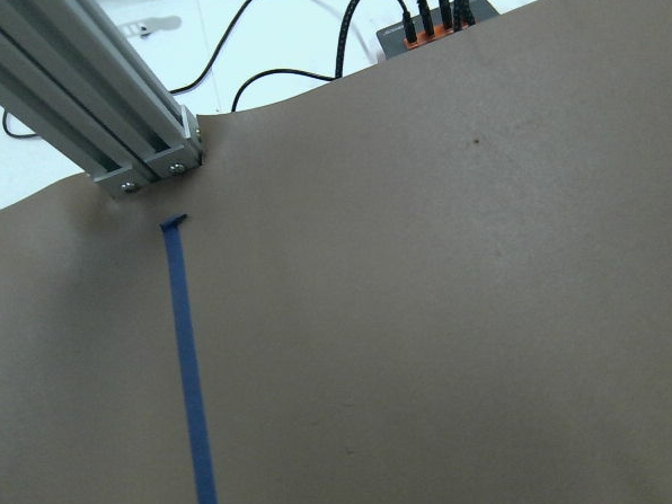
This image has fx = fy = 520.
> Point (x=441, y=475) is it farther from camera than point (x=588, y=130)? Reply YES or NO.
NO
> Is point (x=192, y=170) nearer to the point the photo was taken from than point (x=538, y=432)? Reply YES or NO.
NO
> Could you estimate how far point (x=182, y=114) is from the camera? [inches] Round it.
Around 12 inches.
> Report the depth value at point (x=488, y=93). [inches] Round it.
Close to 12 inches.
